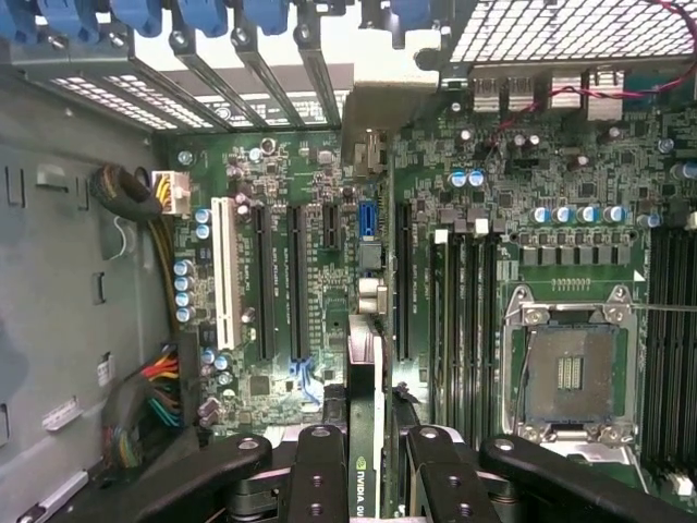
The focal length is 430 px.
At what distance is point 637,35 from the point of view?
175mm

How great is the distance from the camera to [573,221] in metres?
0.240

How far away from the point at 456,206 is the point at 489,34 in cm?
9.3

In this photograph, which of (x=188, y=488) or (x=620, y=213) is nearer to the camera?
(x=188, y=488)

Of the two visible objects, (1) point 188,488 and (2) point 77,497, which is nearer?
(1) point 188,488

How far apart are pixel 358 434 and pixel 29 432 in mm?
124

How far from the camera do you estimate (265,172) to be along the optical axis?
0.248 metres

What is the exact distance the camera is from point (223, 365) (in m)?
0.251

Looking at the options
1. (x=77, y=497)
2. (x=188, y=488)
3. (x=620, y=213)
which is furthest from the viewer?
(x=620, y=213)

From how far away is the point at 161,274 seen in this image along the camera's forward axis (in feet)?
0.830

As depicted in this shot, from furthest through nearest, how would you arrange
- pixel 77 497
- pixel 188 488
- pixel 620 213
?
pixel 620 213 → pixel 77 497 → pixel 188 488

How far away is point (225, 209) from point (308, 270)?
0.058 m

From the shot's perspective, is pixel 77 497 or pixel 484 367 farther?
pixel 484 367

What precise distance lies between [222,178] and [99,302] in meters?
0.095

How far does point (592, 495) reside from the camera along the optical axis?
0.264ft

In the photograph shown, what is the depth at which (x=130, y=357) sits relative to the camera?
0.221 meters

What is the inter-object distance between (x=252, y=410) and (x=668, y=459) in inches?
9.70

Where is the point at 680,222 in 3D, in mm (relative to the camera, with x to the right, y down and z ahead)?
(173, -23, 220)

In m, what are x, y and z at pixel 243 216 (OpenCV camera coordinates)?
(-0.060, -0.029, 0.246)

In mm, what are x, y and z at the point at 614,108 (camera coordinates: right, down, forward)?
(131, -77, 207)

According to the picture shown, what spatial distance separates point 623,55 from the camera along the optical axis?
0.196m

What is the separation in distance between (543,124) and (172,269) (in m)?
0.228

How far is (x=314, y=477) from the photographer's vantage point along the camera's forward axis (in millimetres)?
85
